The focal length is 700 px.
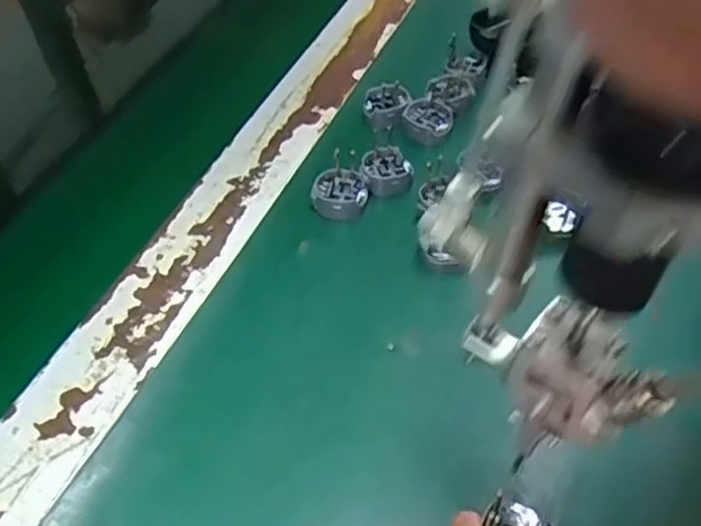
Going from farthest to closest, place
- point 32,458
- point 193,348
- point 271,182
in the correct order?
point 271,182 > point 193,348 > point 32,458

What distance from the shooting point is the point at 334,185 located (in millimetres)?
368

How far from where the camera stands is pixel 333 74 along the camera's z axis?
18.08 inches

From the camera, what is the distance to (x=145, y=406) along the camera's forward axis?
29.0 centimetres

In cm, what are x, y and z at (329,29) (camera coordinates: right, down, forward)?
(-1.5, -16.3, 48.7)

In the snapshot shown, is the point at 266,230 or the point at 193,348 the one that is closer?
the point at 193,348

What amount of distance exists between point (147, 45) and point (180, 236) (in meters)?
1.126

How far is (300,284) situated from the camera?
0.338 m

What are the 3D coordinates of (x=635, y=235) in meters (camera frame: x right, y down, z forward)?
(0.057, -0.006, 0.139)

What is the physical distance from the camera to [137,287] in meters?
0.339

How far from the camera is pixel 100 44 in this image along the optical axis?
130.7 cm

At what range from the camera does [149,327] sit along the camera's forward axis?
1.058 ft

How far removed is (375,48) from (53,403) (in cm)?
31.2

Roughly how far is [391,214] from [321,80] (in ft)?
0.440

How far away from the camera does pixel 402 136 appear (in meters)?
0.406

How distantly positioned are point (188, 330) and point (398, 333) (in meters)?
0.096

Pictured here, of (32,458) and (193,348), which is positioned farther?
(193,348)

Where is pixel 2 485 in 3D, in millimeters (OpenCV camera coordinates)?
(-136, 87, 272)

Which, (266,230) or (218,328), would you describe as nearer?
(218,328)

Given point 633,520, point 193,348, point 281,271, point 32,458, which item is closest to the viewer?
point 633,520

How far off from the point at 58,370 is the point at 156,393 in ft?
0.163

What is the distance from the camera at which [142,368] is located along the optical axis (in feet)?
1.007

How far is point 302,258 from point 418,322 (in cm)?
7.3
